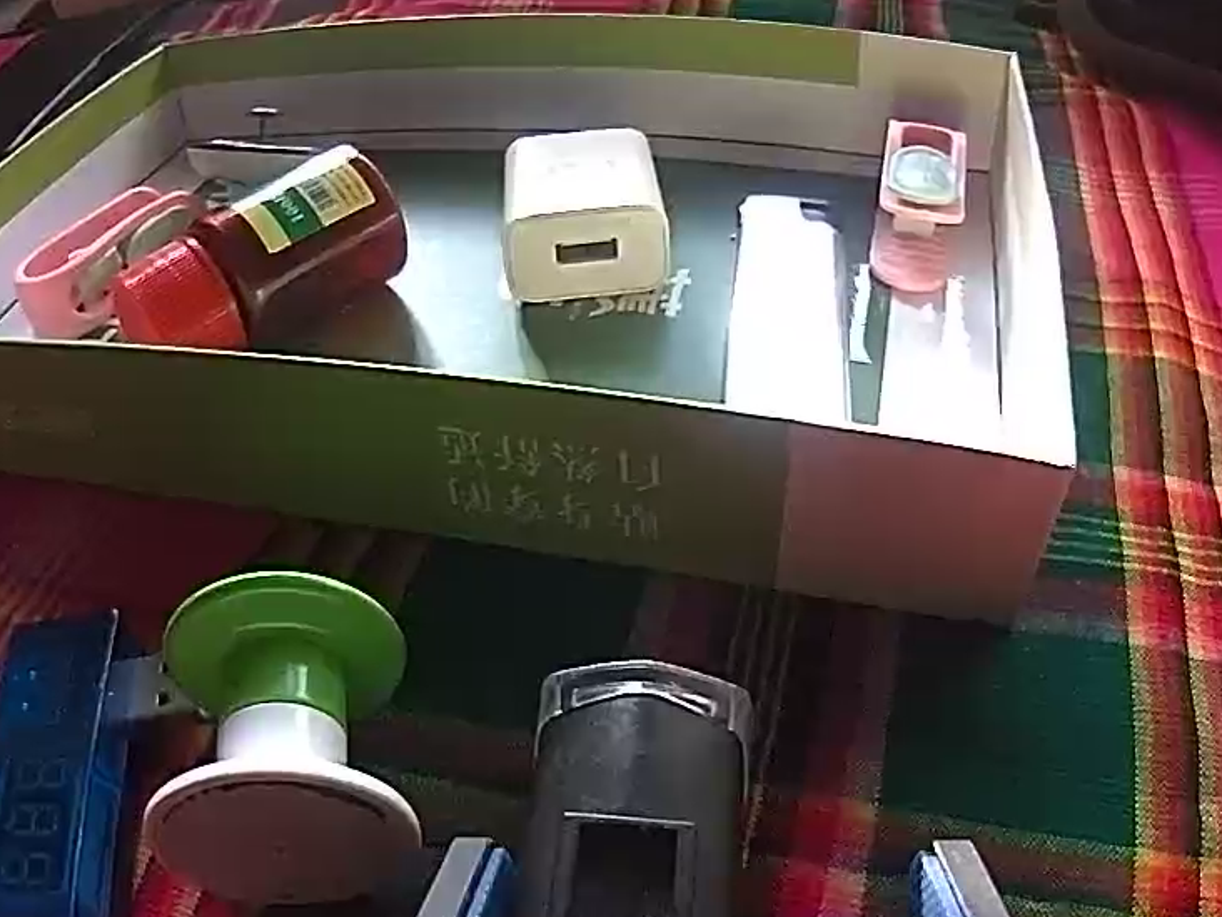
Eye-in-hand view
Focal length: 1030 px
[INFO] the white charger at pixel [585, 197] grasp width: 1.2 inches.
